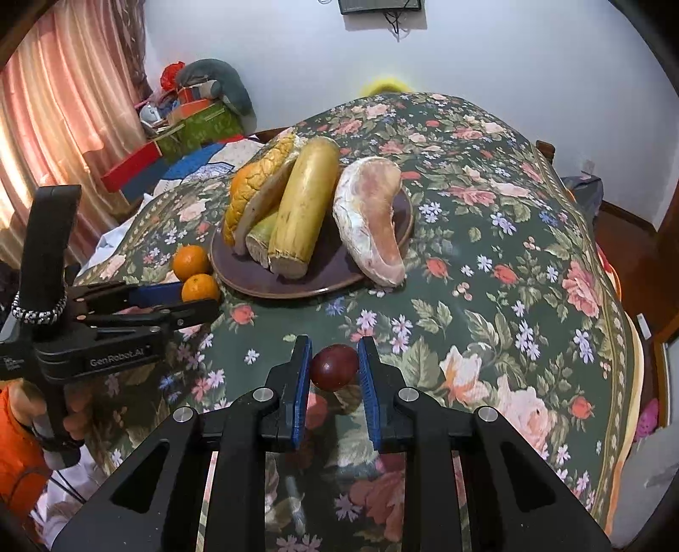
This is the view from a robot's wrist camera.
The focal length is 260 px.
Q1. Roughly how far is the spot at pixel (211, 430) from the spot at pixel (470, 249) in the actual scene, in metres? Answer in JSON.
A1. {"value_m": 0.212}

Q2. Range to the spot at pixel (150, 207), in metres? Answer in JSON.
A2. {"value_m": 0.408}

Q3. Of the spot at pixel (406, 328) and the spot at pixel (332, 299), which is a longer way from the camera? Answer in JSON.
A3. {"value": "spot at pixel (332, 299)"}

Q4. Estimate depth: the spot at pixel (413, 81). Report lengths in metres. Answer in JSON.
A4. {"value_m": 1.021}

